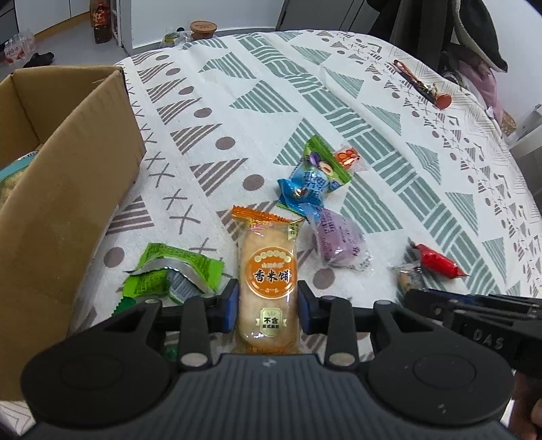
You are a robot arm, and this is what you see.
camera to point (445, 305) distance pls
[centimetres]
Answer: 12.8 cm or so.
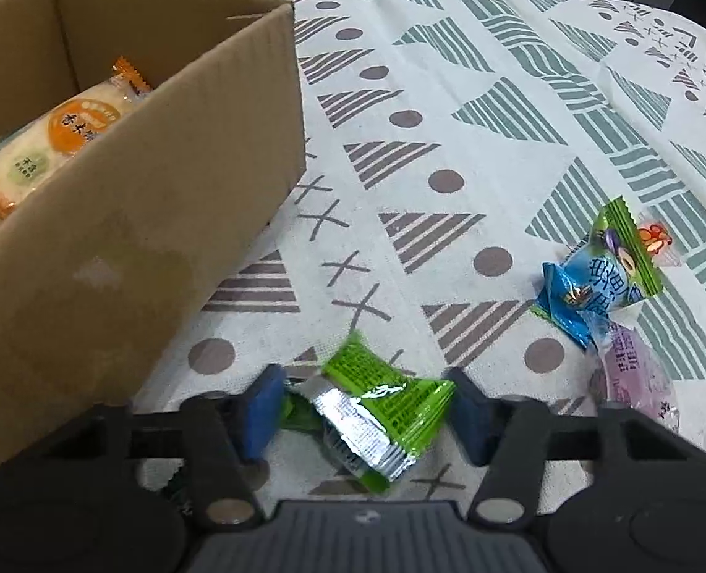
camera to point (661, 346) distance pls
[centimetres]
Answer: 18.8 cm or so.
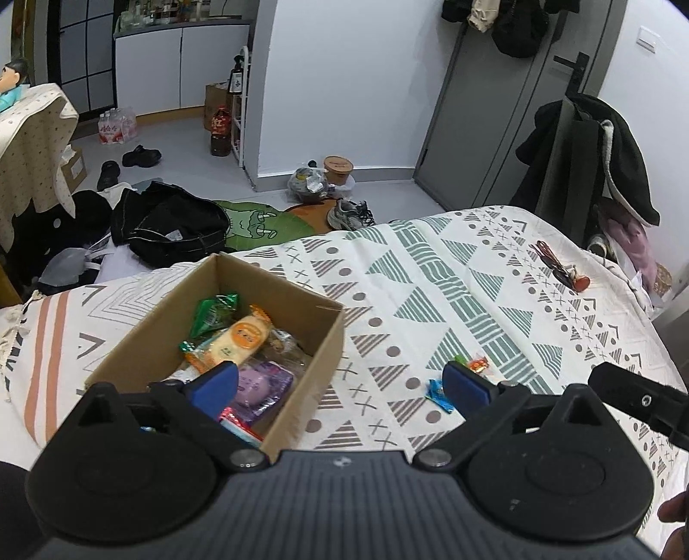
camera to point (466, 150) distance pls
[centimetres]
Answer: 142.4 cm or so.
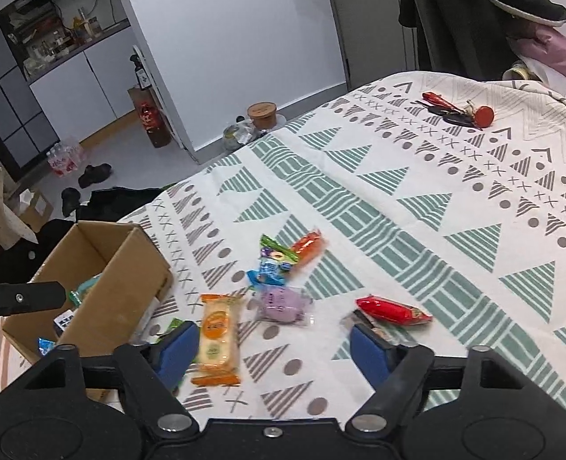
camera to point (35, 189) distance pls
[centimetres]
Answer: 160.8 cm or so.
